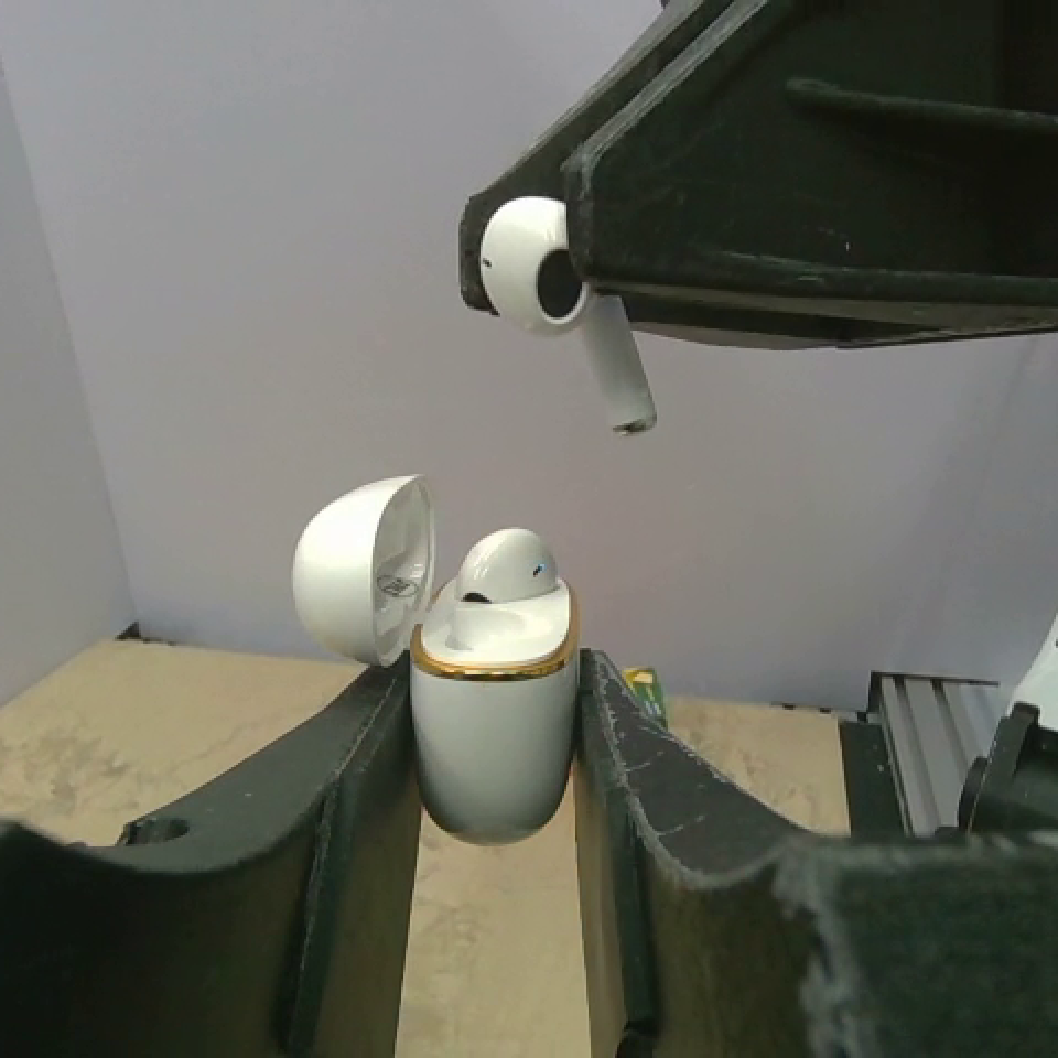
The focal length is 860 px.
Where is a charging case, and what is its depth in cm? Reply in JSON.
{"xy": [492, 662], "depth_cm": 11.1}
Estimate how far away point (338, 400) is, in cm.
74.9
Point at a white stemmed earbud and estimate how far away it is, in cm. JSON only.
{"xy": [536, 287], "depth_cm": 9.6}
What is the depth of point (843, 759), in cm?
64.1
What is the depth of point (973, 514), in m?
0.654
